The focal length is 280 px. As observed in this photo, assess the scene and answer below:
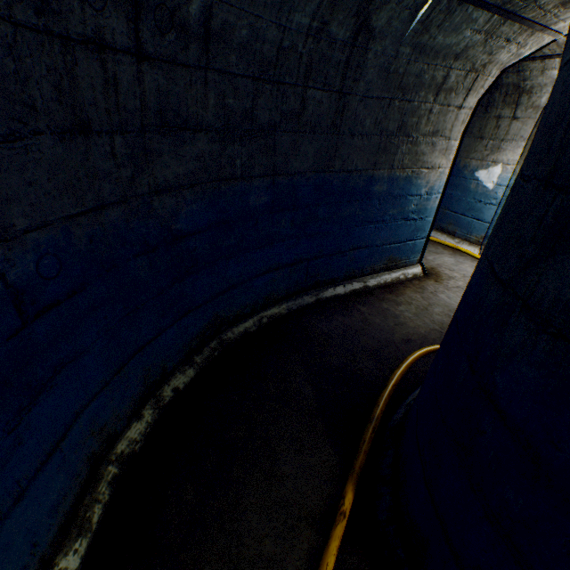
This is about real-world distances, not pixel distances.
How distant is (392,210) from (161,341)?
122 inches

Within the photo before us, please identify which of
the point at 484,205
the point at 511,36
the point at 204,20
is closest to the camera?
the point at 204,20

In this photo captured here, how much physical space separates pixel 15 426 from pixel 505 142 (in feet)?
21.8

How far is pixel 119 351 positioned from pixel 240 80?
1.96m

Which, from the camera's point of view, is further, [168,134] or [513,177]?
[513,177]

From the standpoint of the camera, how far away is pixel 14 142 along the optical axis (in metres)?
1.03

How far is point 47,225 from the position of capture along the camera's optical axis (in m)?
1.20

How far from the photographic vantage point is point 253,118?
7.13ft

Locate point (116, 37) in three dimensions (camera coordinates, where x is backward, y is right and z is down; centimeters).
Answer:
(-129, -76, -112)

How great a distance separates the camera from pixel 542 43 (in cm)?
301

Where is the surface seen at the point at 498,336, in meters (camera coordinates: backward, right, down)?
(-0.99, 0.74, 0.18)

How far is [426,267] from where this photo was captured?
4.84 metres

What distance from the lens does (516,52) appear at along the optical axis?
9.95 ft

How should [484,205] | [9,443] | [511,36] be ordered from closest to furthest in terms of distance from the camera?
[9,443]
[511,36]
[484,205]

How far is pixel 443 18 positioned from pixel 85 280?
11.1ft

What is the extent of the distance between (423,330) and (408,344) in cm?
37

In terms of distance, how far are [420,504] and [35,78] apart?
245 centimetres

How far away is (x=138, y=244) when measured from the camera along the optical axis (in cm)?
172

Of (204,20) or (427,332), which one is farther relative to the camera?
(427,332)

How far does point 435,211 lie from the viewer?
4.13 meters

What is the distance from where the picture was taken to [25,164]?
1.08 metres

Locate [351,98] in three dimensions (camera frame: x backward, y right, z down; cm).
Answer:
(-265, 62, -173)
